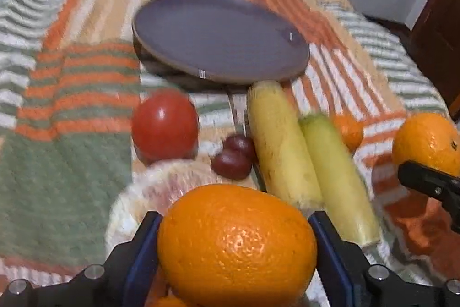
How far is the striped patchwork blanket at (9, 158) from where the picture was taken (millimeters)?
About 151 millimeters.

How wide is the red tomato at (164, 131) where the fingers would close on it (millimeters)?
About 44 millimeters.

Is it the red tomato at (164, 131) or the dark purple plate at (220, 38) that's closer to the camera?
The red tomato.

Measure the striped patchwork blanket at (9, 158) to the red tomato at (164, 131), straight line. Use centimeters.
About 12 centimeters.

